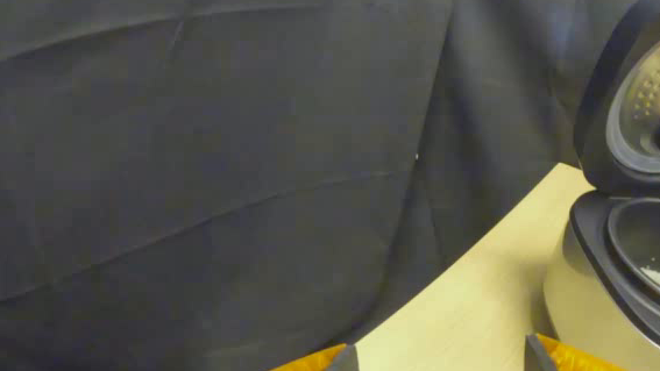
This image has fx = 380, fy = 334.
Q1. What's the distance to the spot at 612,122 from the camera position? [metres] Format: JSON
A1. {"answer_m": 0.279}

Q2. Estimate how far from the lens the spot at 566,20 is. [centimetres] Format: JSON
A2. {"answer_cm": 62.0}

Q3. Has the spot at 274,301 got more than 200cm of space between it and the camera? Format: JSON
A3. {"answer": false}

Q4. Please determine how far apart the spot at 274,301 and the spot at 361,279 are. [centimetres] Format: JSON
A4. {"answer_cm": 27.3}

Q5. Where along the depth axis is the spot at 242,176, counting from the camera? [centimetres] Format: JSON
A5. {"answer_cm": 68.8}

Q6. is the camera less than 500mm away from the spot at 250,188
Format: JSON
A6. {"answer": false}

